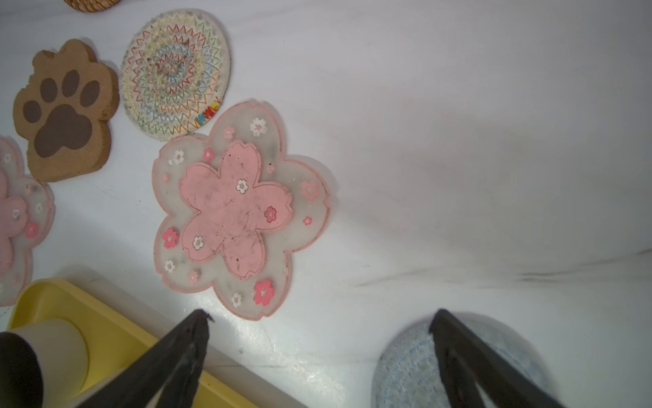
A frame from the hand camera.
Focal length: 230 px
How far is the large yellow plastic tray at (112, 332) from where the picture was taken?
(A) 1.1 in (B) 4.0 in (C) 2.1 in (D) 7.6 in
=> D
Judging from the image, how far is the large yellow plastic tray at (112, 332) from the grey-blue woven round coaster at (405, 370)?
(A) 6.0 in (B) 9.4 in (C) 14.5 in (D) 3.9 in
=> B
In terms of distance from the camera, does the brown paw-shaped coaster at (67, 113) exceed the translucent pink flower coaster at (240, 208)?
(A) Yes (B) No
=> A
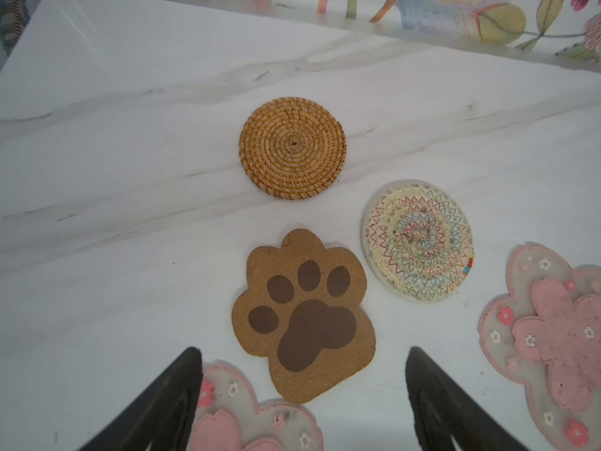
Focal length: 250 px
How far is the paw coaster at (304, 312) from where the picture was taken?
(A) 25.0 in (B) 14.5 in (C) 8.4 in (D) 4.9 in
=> C
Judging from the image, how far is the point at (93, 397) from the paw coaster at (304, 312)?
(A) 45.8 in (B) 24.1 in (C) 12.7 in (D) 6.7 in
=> D
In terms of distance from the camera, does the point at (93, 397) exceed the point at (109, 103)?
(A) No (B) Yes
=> A
